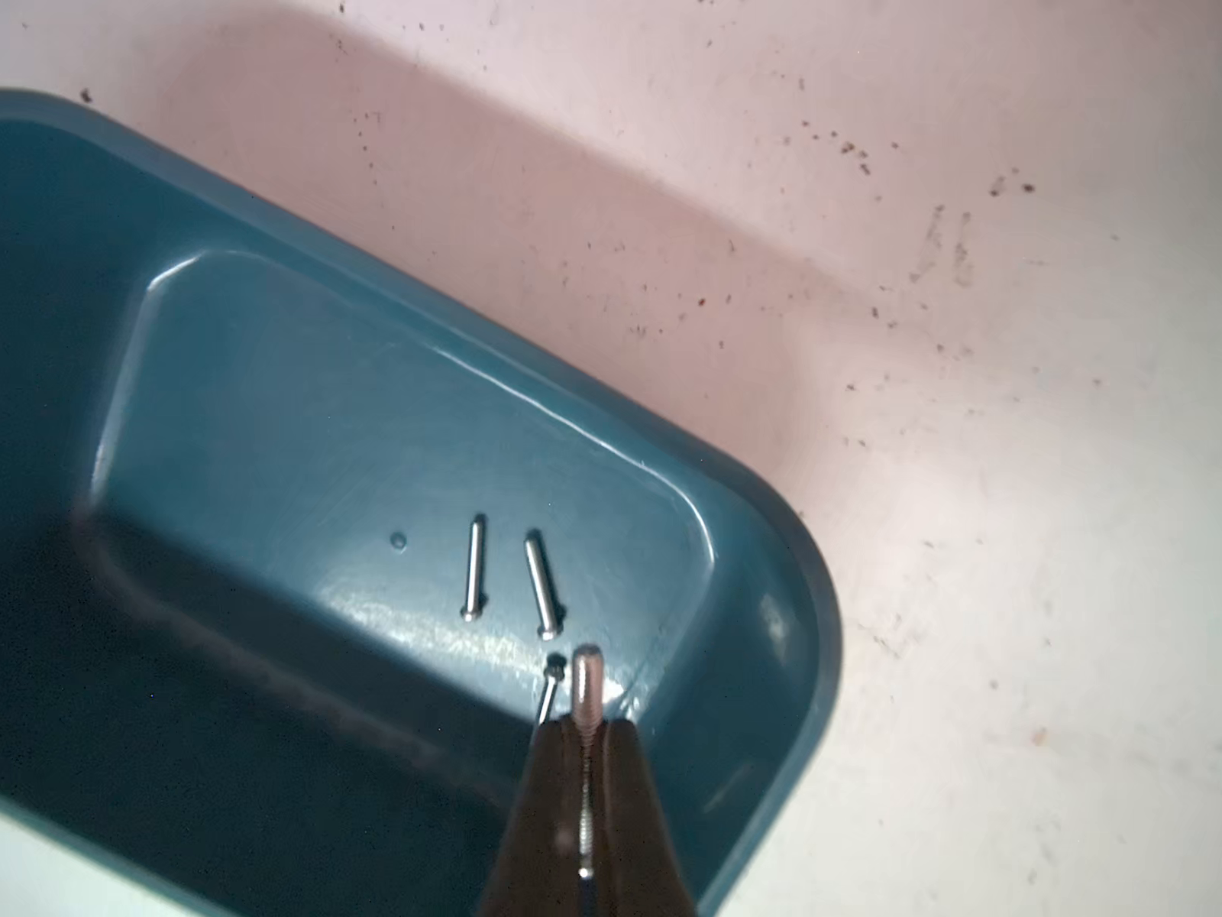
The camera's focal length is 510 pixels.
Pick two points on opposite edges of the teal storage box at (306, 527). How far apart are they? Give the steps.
Real size ≈ 16.6 cm
Opposite edges: (125, 876), (431, 289)
Apparent size = sqrt((431 - 125)^2 + (876 - 289)^2) = 662 px
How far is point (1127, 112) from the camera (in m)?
0.16
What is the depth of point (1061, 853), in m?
0.20
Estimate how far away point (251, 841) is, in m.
0.15
